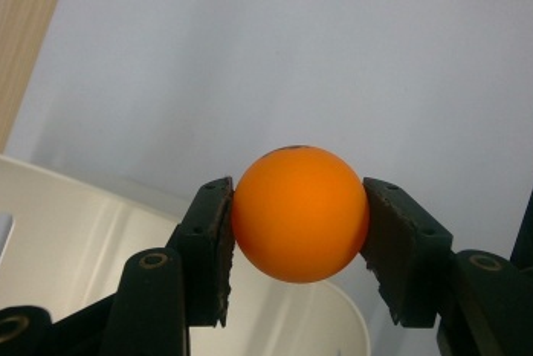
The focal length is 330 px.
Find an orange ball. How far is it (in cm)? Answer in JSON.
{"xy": [301, 213], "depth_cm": 7.7}
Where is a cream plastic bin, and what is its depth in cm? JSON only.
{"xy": [72, 229], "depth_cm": 31.3}
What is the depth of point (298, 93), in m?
0.32
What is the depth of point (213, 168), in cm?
33.1
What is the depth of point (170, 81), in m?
0.34
